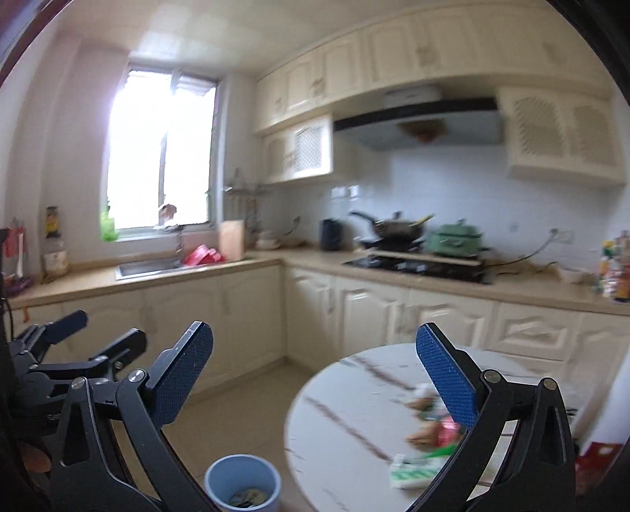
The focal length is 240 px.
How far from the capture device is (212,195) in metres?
1.80

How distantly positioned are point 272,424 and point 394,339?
0.78 meters

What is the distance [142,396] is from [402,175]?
170.0 cm

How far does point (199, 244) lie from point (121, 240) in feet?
1.87

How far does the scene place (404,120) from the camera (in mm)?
1017

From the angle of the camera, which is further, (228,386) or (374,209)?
(374,209)

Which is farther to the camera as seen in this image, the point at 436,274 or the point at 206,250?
the point at 206,250

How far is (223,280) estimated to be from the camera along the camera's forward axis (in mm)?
1216

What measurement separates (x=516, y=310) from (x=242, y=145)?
6.922ft

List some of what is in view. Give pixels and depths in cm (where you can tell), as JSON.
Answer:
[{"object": "round marble worktop", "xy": [354, 414], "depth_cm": 36.3}, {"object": "trash", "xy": [429, 437], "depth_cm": 25.7}, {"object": "blue bin", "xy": [243, 483]}]

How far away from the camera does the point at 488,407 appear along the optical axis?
0.05 m

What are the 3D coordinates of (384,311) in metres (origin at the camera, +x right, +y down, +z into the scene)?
(0.335, 0.270, 1.083)

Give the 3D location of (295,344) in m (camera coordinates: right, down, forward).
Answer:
(-0.113, 0.603, 1.547)

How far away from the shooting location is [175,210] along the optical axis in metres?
1.32

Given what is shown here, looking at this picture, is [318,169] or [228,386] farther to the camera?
[318,169]

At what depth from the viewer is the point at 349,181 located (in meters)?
1.79

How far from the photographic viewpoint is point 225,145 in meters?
1.73

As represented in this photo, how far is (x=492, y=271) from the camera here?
1.03 m
